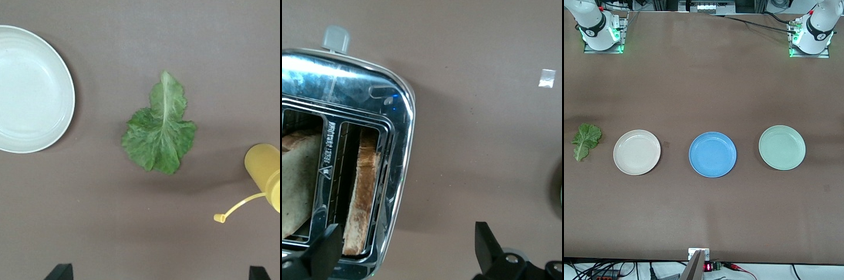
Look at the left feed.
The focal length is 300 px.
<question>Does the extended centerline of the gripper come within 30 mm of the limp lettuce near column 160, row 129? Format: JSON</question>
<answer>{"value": false}</answer>
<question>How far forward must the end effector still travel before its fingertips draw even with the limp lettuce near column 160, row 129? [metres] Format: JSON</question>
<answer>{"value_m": 0.35}</answer>
